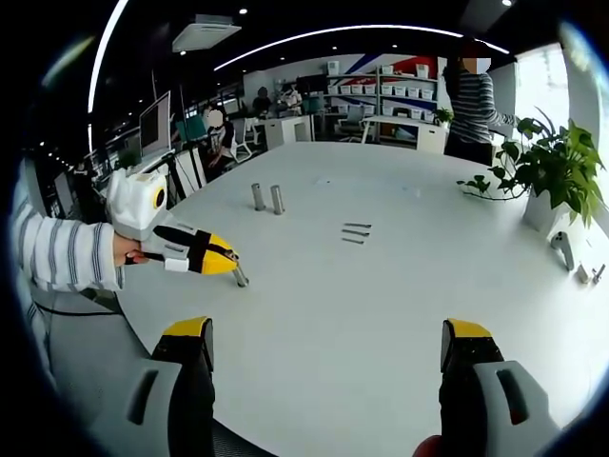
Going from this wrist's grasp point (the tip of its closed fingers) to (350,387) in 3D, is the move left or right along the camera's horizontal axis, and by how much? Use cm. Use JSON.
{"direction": "right", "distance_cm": 3.1}

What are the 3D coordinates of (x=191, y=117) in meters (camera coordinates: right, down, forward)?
(-1.204, -1.113, 1.426)

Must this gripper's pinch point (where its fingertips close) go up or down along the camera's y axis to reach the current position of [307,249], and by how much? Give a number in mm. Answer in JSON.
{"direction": "up", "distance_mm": 33}

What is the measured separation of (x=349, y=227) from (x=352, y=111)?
216.10 inches

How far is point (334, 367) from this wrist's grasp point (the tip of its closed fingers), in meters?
0.106

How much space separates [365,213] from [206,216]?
41.0cm

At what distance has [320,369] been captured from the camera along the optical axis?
18.5 cm

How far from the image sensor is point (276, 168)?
751mm

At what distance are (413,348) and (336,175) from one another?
54.9 cm

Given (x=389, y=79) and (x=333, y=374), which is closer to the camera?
(x=333, y=374)

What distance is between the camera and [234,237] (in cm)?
39.7

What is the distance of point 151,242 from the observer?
18.1cm

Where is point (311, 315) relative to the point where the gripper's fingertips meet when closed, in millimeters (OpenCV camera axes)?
(-11, 44, 120)

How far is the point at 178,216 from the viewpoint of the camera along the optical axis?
51.0 centimetres

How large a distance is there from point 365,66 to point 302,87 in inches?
86.32

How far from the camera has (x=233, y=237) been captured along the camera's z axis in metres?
0.397

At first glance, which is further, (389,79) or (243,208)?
(389,79)

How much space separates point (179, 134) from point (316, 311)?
2.263 m

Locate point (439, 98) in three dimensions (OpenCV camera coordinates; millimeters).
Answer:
(2942, -3252, 3386)

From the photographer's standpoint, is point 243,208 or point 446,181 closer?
point 243,208

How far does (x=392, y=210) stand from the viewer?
1.425ft

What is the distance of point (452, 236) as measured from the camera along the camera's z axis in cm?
34.4

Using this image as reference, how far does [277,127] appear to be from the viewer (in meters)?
3.278

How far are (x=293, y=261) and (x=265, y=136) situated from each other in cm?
383.8

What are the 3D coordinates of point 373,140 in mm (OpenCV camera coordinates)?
(1423, -2345, 4580)

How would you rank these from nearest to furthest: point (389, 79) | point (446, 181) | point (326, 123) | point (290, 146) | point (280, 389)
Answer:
1. point (280, 389)
2. point (446, 181)
3. point (290, 146)
4. point (389, 79)
5. point (326, 123)

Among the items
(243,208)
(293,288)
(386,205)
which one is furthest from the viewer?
(243,208)
